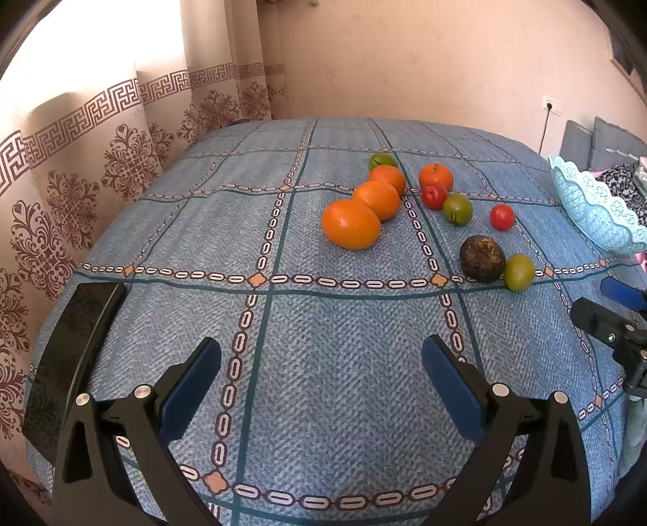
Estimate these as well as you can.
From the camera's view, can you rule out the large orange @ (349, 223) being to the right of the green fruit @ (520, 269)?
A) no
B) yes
B) yes
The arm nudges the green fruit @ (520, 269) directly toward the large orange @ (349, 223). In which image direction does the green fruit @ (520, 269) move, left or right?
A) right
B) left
B) left
